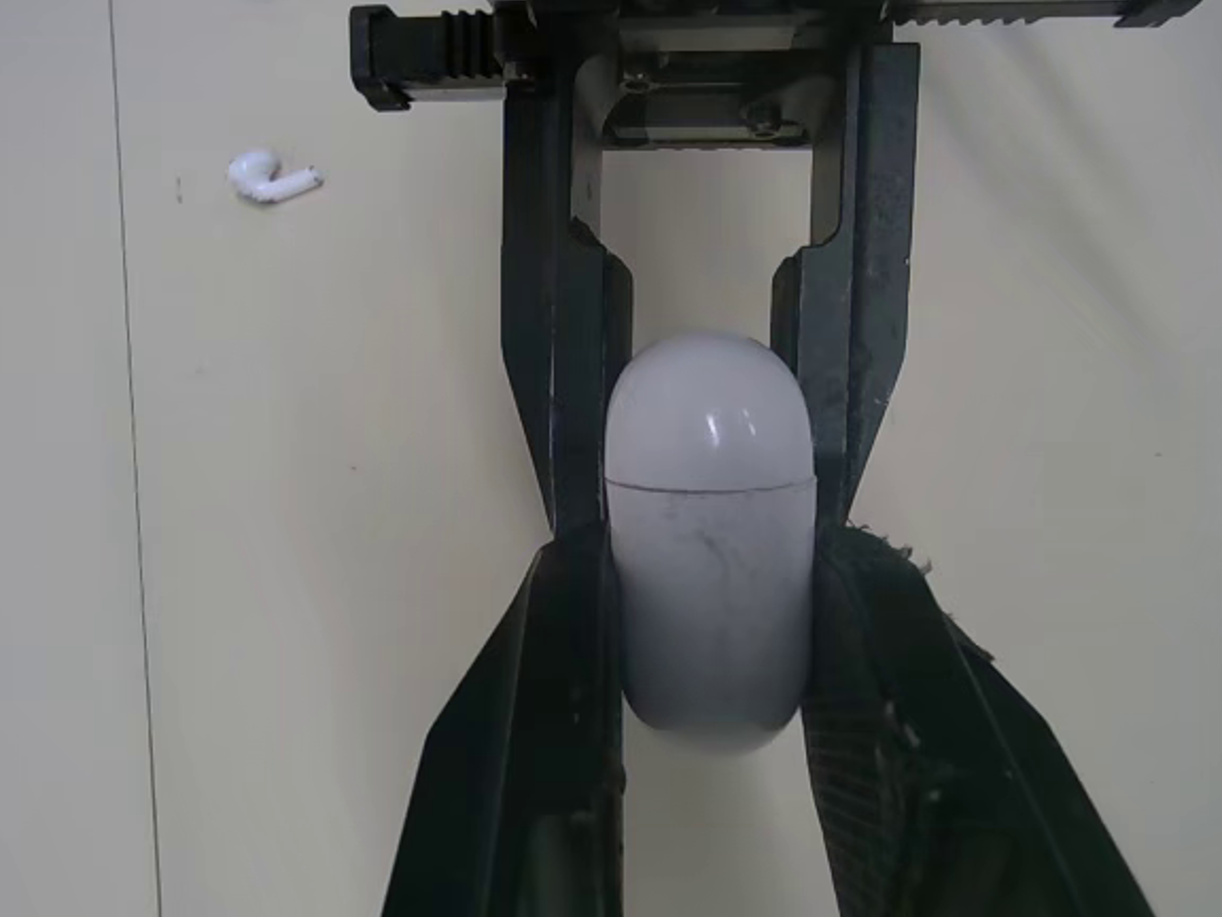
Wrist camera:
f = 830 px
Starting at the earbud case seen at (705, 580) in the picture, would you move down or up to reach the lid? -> up
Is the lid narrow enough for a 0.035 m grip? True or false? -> true
